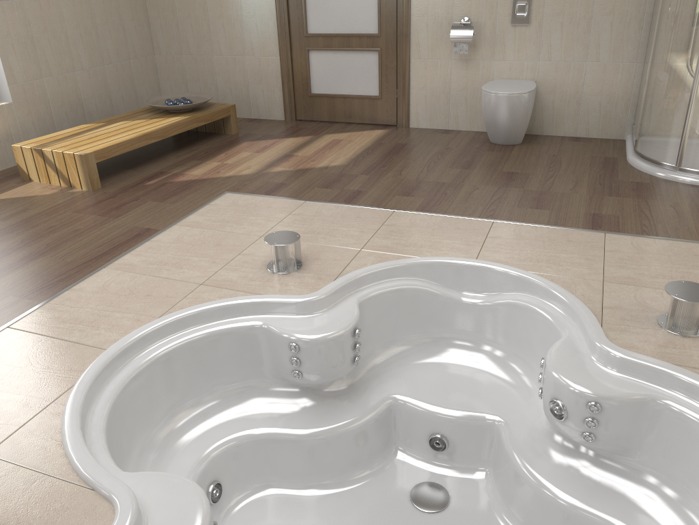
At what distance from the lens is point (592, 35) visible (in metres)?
3.94

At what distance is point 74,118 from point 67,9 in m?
0.75

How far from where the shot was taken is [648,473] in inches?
74.1

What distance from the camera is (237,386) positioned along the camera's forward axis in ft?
7.66

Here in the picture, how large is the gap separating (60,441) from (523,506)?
4.81 ft

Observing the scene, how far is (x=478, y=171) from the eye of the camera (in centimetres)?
361

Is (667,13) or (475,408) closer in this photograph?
(475,408)

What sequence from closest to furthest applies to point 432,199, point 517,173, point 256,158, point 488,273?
point 488,273 → point 432,199 → point 517,173 → point 256,158

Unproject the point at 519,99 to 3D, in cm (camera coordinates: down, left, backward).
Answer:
(-102, -107, -381)

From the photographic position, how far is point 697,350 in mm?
1912

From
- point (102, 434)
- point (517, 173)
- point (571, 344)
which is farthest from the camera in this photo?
point (517, 173)

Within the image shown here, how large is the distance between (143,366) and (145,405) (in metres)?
0.14

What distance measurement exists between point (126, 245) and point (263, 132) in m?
2.10

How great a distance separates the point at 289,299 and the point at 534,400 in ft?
3.28

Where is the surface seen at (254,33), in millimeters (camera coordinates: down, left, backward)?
(-1807, 754, -4791)

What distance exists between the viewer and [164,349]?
6.95 feet

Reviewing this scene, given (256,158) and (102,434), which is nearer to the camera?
(102,434)

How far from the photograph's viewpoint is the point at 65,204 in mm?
3353

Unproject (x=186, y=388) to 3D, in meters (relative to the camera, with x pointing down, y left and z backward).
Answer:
(0.46, 0.60, -2.23)

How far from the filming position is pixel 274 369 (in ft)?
7.58

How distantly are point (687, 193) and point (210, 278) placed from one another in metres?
2.47

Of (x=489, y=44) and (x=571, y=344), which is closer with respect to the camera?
(x=571, y=344)

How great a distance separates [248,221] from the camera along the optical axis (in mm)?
3022
